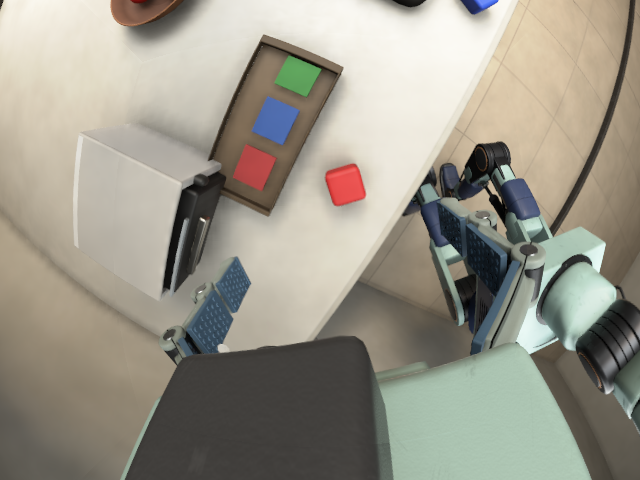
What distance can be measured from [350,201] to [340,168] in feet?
0.162

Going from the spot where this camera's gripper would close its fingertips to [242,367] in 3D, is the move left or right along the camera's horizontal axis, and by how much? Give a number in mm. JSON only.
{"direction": "left", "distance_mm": 22}

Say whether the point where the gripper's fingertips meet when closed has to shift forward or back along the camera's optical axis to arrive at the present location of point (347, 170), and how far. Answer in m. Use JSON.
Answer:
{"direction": "forward", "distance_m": 0.177}

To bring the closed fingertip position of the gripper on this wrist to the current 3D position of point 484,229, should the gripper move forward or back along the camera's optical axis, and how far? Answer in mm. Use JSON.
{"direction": "back", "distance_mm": 64}

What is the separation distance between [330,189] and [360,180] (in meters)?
0.043

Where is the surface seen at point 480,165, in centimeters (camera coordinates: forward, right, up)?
(70.6, 50.9, 23.6)

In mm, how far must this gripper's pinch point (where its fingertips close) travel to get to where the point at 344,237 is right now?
264

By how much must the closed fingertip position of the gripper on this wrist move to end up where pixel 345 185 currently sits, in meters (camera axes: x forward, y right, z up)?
(0.184, 0.023, 0.078)

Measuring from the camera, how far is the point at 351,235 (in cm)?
43.2

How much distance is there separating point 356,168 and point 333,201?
5.7 cm

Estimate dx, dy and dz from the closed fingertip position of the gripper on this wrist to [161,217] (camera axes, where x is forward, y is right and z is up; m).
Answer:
(0.108, -0.204, 0.031)

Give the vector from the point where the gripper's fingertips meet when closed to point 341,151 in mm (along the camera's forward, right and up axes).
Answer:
(202, 20, 134)

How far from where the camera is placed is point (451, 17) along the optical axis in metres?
0.265

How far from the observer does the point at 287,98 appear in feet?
1.067

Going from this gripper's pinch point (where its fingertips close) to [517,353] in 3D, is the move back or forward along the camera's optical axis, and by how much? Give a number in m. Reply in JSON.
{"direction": "back", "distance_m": 0.134}

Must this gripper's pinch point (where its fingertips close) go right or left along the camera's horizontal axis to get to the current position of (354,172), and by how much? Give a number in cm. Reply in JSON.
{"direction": "right", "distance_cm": 3.5}

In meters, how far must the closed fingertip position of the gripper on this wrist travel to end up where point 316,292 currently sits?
0.328

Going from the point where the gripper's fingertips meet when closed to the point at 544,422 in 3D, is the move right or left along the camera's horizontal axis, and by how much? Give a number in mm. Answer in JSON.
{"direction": "right", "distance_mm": 24}

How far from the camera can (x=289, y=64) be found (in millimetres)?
297

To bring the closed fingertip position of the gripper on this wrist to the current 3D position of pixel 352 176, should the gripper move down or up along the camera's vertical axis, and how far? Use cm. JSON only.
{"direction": "up", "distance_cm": 9.0}
